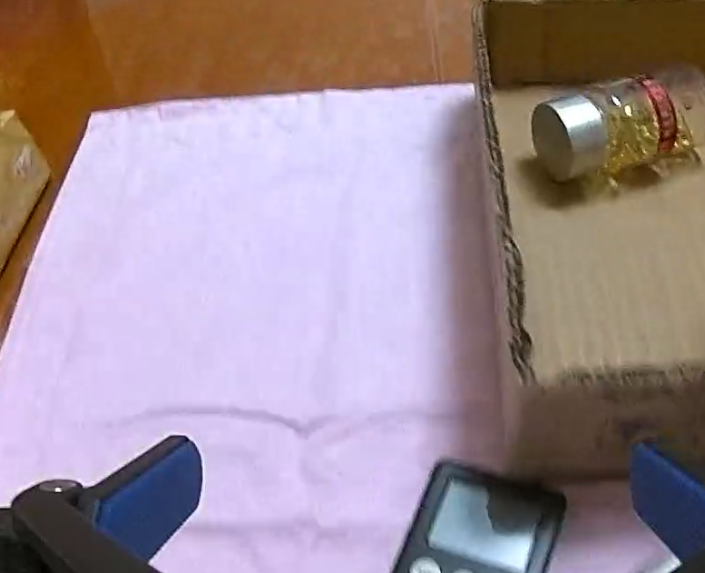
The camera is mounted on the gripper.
checking depth order, the point at (x=156, y=93) or the point at (x=87, y=567) nearer the camera? Tell me briefly.
The point at (x=87, y=567) is the nearer one.
Is the point at (x=596, y=384) or the point at (x=132, y=208) the nearer one? Tell me briefly.
The point at (x=596, y=384) is closer to the camera.
If I'm looking through this camera, how far away is the point at (x=63, y=286) (cm)? Tell me briefly.
Around 34.0 cm.
